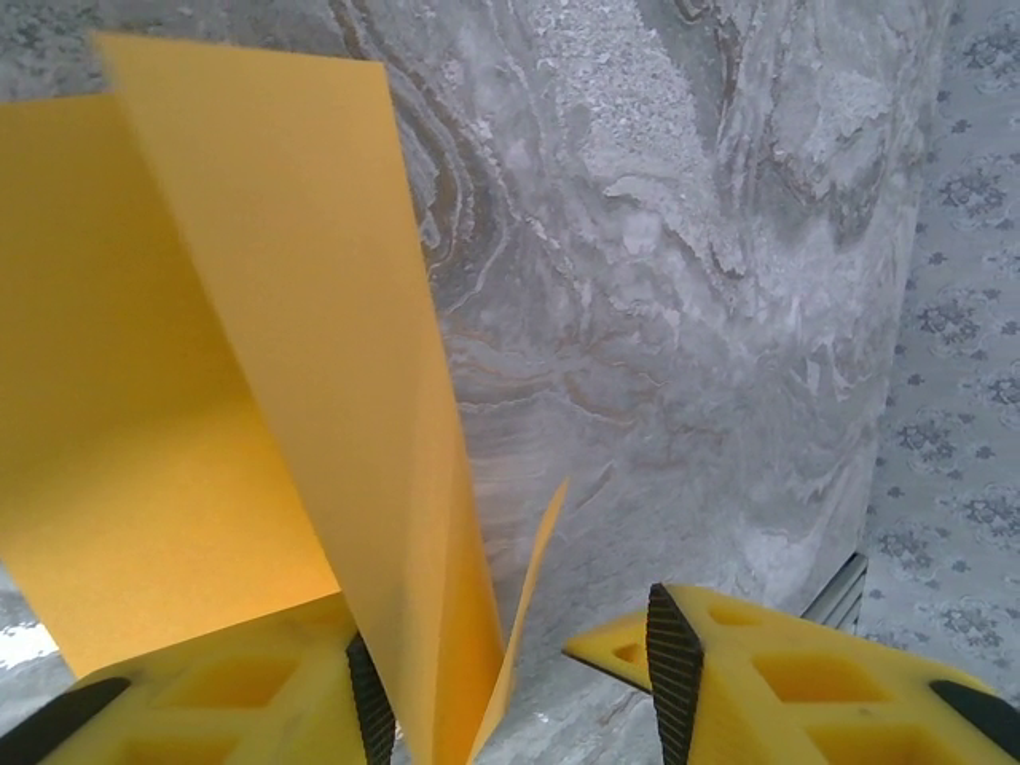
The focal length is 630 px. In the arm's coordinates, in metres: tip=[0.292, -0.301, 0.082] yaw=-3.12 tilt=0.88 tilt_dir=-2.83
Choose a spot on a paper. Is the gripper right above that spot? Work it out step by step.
Paper: at (156, 529)
Spot straight below the gripper: (298, 503)
Error right in the picture ~ -0.027 m
Error up in the picture ~ 0.003 m
Picture right, in the arm's axes = (cos(yaw), sin(yaw)) = (cos(-3.12), sin(-3.12)) = (-1.000, -0.022)
Picture up, in the arm's axes = (-sin(yaw), cos(yaw)) = (0.022, -1.000)
Move = error right * picture right + error up * picture up = -0.027 * (-1.000, -0.022) + 0.003 * (0.022, -1.000) = (0.027, -0.002) m
Goal = tip + move = (0.292, -0.301) + (0.027, -0.002) = (0.319, -0.303) m
Distance to move = sqrt(0.027**2 + (-0.002)**2) = 0.027 m
Lined up (within 0.02 m)? 0.027 >= 0.02, so no
